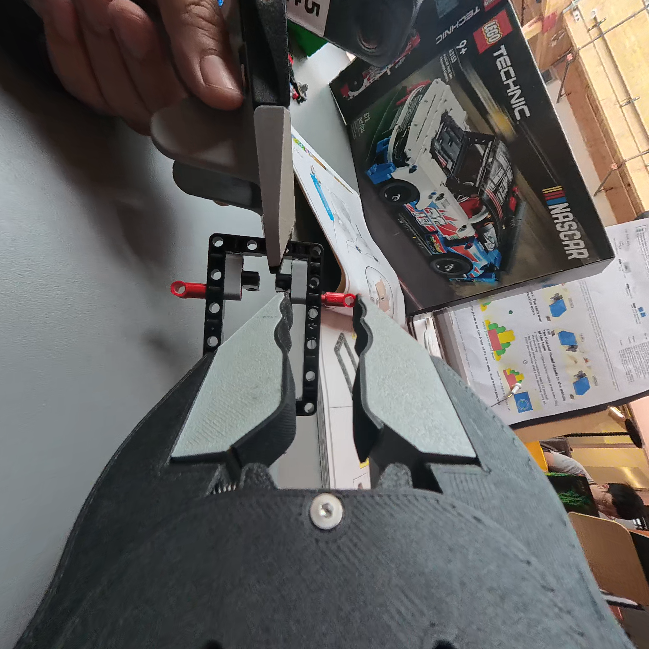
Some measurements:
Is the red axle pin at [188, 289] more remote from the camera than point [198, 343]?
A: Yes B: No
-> B: No
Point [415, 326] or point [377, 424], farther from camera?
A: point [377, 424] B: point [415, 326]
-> B: point [415, 326]
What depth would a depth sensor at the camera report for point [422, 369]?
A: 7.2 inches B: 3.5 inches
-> B: 3.5 inches
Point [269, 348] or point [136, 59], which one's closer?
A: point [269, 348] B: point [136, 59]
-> A: point [269, 348]
